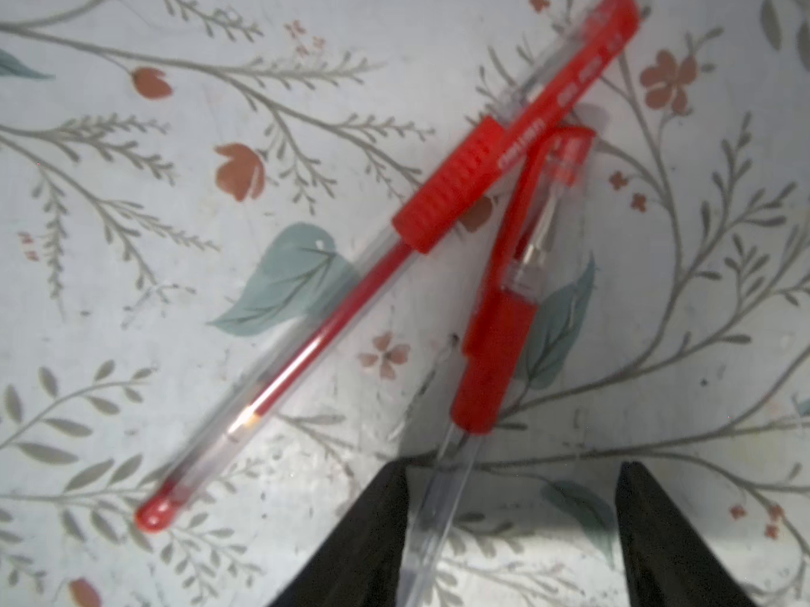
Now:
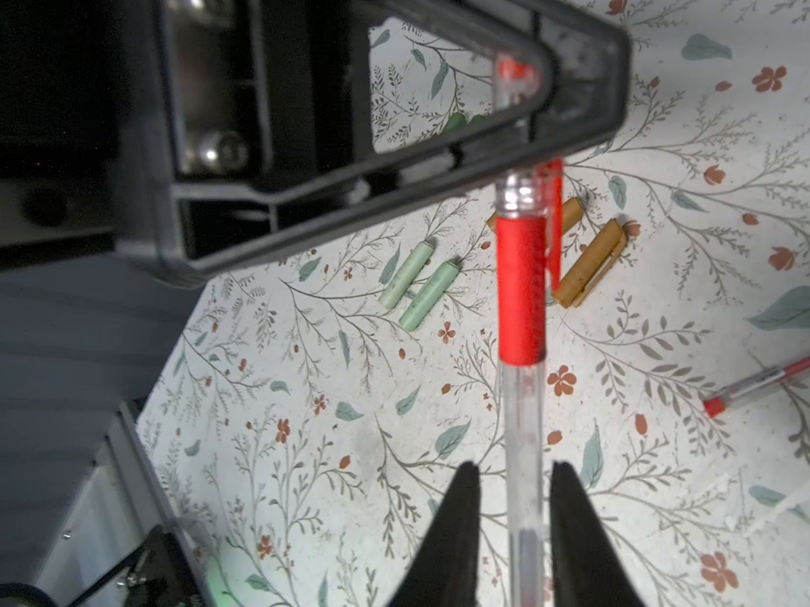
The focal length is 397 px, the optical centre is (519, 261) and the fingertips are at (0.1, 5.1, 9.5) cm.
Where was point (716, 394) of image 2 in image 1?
[167, 484]
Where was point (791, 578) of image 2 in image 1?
out of view
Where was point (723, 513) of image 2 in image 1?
out of view
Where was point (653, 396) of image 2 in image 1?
[89, 537]
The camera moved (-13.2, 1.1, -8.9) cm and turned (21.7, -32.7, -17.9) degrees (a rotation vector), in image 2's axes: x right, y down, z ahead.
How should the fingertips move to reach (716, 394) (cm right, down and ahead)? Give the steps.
Same point in image 1: (167, 484)
Lens distortion: small
With the camera's turn undone = (167, 484) rotated by (-21.7, 32.7, 17.9) degrees = (358, 528)
Disparity in x = 358 - 716 = -358 px
Pixels from centre = 358 - 519 = -161 px
Depth = (focal length * move right - pixels from centre * move ahead) / disparity = (397 * (-13.2) - (-161) * (-8.9)) / (-358) = (-5240.4 - 1432.9) / (-358) = -6673.3 / (-358) = 18.6 cm
Right of the camera ≈ 9.2 cm
Down from the camera ≈ 5.8 cm
From the fingertips = (right, down, depth) - fingertips = (9.2, 5.8, 18.6) - (0.1, 5.1, 9.5) = (9.1, 0.7, 9.1) cm
Between the fingers? no
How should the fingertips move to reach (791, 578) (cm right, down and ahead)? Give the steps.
Same point in image 1: out of view, so can't triangulate
Estimated depth ≈ 16.1 cm
Right of the camera ≈ 11.1 cm
Down from the camera ≈ 12.1 cm
From the fingertips = (right, down, depth) - fingertips = (11.1, 12.1, 16.1) - (0.1, 5.1, 9.5) = (11.0, 7.0, 6.6) cm
Between the fingers? no
